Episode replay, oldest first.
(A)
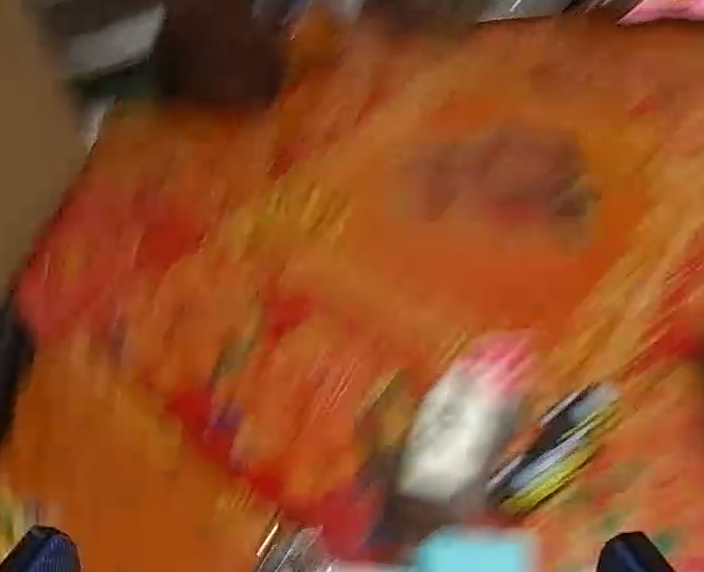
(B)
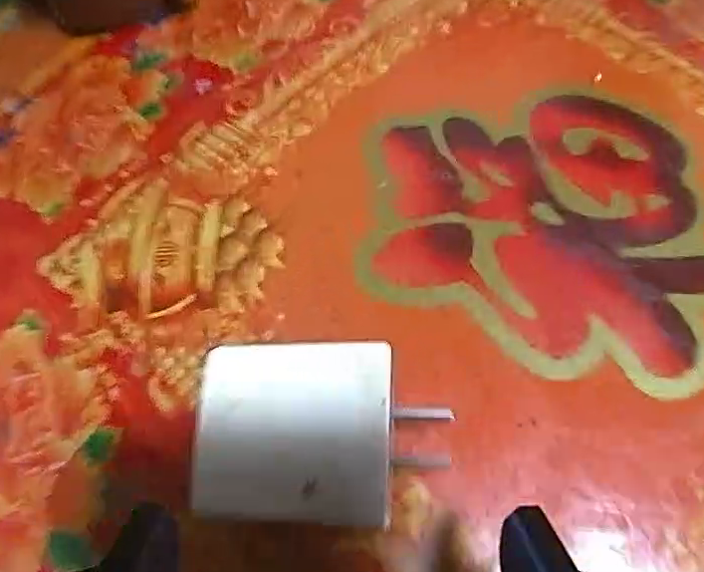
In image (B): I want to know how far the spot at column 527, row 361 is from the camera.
0.180 meters
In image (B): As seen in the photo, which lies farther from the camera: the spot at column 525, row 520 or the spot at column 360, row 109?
The spot at column 360, row 109
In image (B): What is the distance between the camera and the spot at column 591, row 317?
0.184 meters
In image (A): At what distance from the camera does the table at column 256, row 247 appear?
0.386 meters
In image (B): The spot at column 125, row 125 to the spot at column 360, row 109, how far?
0.103 meters
